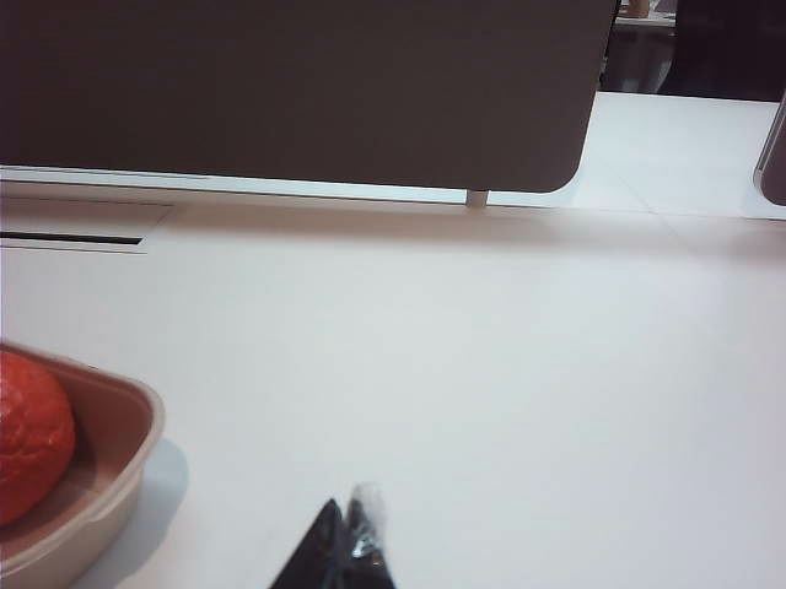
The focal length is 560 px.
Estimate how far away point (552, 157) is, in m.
0.585
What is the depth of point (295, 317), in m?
0.414
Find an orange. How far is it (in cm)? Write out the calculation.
Pixel: (37, 422)
Edge pixels: (37, 363), (37, 501)
Apparent size = 501 − 363 = 138 px
True size ≈ 6.0 cm
Depth = focal length × true size ÷ apparent size = 560 × 6.0 ÷ 138 = 24.3 cm
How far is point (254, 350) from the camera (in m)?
0.377
